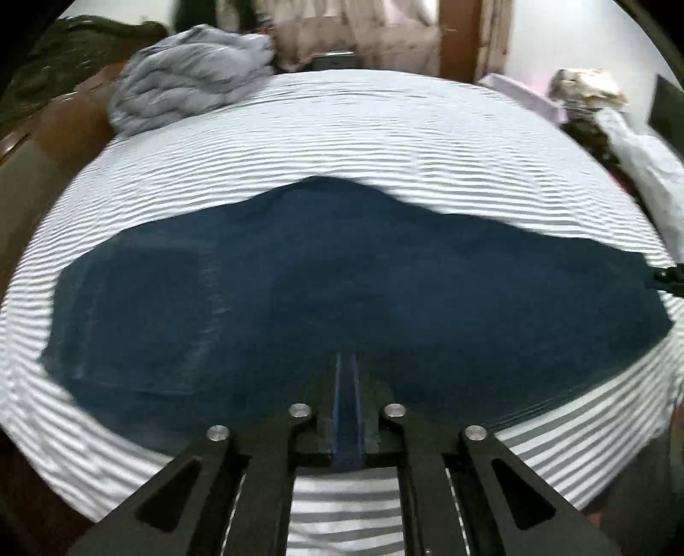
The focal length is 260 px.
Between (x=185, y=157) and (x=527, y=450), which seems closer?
(x=527, y=450)

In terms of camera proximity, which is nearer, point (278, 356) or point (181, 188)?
point (278, 356)

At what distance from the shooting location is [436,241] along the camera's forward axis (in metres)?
0.253

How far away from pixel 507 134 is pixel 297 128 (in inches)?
20.84

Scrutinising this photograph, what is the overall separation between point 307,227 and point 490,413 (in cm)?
23.5

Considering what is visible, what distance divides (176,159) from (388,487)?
58.4 centimetres

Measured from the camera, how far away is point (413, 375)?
0.593 ft

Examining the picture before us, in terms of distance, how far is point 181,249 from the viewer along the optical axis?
234 mm

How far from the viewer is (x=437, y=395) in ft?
0.564

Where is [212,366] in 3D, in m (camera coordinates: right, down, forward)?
(-0.099, 0.060, 0.179)

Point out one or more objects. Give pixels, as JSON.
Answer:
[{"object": "crumpled grey duvet", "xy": [188, 81]}, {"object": "brown wooden headboard", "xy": [64, 128]}]

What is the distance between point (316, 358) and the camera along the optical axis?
0.188 metres

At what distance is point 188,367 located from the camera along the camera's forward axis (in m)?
0.176

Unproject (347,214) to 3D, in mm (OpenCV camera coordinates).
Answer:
(6, -77, 266)

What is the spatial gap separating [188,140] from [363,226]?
19.66 inches

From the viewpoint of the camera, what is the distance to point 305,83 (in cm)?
72.1

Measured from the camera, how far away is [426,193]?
30.7cm
